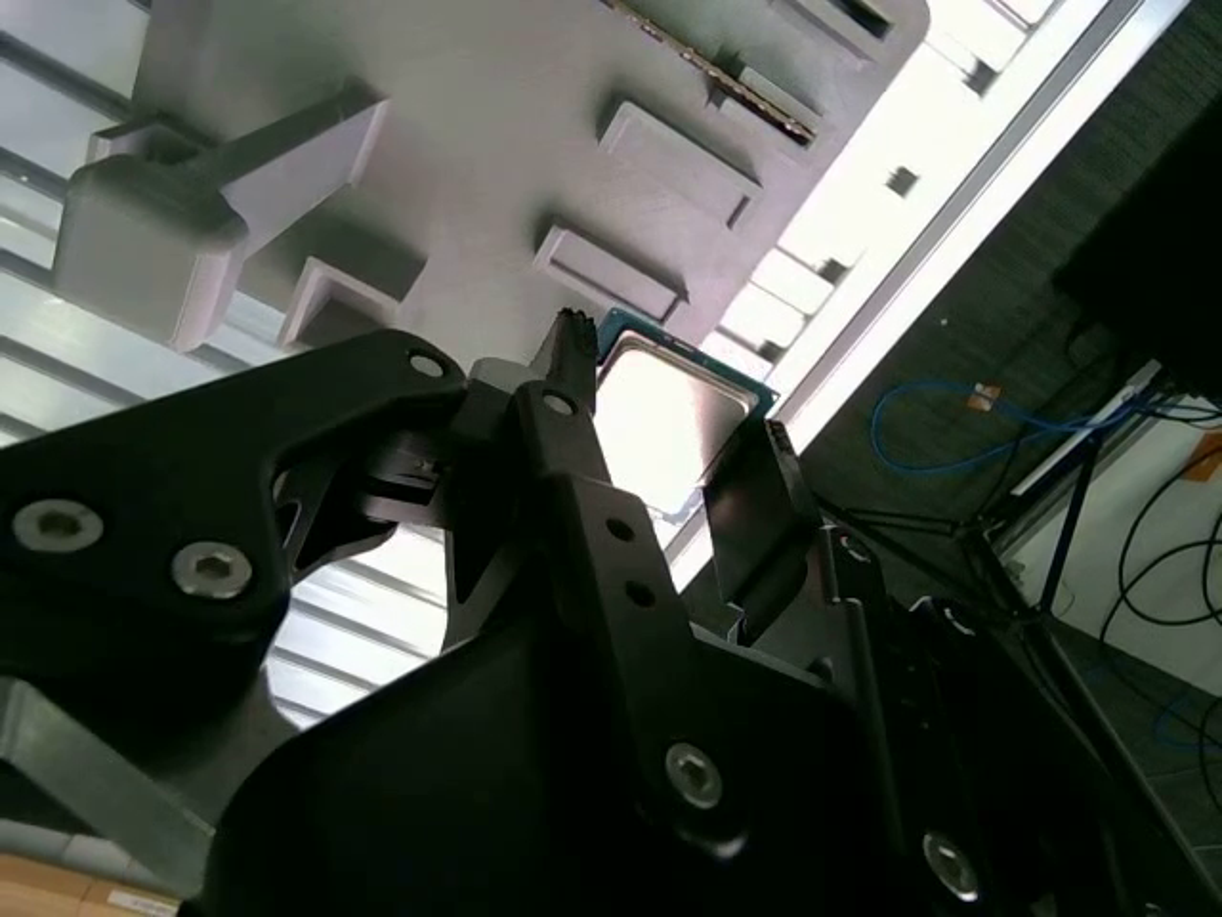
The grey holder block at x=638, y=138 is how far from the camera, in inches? 9.9
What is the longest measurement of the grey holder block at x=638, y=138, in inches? 2.2
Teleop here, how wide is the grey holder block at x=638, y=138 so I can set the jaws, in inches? 0.7
